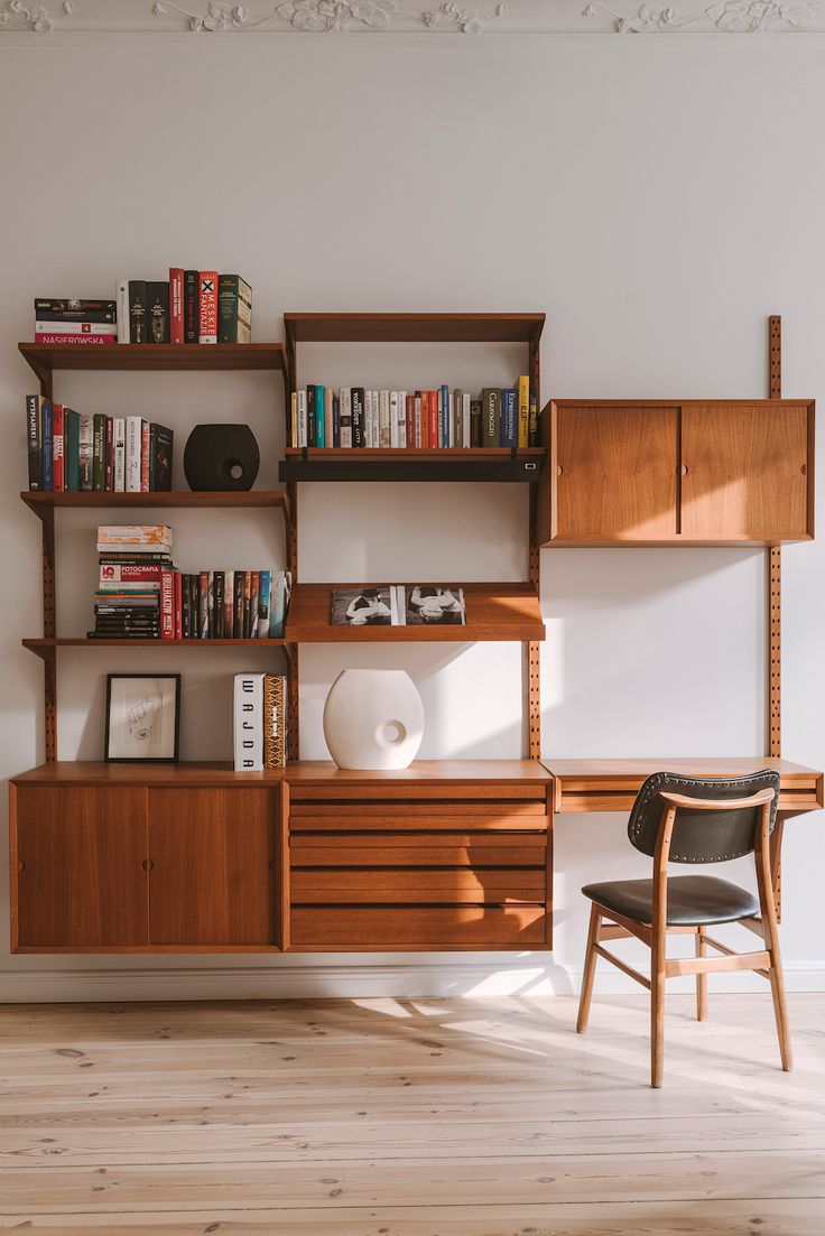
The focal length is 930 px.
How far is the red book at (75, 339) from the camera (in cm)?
291.4
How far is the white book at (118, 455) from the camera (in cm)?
292.2
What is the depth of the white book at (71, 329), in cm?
292.0
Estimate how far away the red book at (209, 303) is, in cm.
290.2
